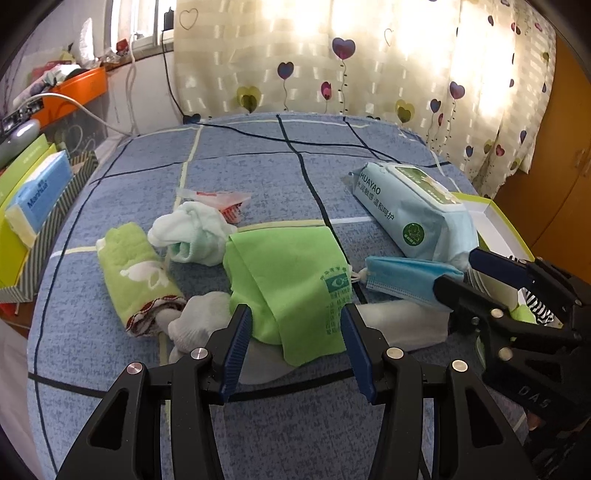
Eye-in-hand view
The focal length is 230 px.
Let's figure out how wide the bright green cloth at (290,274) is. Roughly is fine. 8 centimetres
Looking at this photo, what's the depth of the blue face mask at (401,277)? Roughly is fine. 16 centimetres
